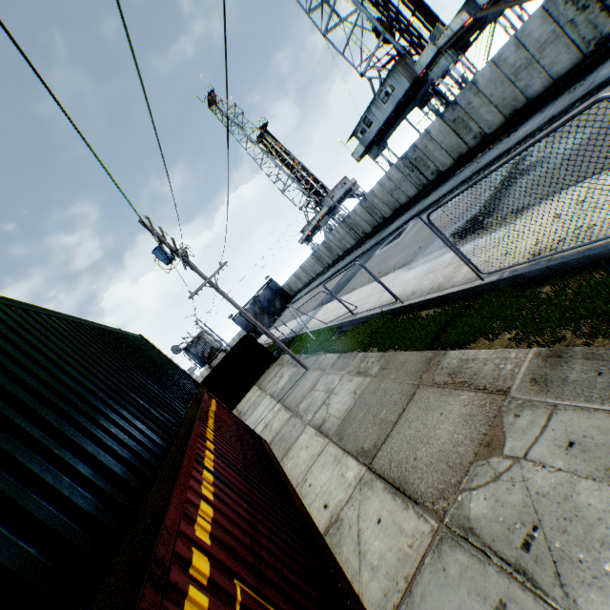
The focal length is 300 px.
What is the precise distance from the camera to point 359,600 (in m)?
3.96

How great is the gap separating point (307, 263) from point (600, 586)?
4473cm

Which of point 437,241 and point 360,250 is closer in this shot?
point 437,241

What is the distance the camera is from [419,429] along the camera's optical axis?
5.41 meters

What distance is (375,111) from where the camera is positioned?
24.7 meters

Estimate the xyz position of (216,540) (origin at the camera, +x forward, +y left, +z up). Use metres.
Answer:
(2.74, 0.79, -2.12)

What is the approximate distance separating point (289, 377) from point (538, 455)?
12955 mm

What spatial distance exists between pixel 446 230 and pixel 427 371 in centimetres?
918

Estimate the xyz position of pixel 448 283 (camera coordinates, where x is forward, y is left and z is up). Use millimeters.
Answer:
(8836, -4156, 621)

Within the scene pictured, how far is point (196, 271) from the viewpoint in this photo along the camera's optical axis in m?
13.4

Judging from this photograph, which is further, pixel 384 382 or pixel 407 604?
pixel 384 382

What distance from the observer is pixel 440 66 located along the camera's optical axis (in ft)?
68.0

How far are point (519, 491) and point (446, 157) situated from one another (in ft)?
70.4

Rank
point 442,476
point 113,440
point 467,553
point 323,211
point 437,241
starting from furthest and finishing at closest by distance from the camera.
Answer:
point 323,211, point 437,241, point 442,476, point 467,553, point 113,440

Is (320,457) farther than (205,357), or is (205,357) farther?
(205,357)

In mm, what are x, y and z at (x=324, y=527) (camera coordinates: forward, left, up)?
(5523, -354, -4030)

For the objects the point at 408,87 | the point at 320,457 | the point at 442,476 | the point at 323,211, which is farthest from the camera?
the point at 323,211

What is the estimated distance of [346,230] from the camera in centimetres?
3328

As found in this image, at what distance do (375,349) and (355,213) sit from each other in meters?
22.8

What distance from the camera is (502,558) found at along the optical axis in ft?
10.2

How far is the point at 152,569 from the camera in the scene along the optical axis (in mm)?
1830

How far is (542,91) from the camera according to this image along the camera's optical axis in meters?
14.6

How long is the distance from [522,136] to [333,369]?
13.6m
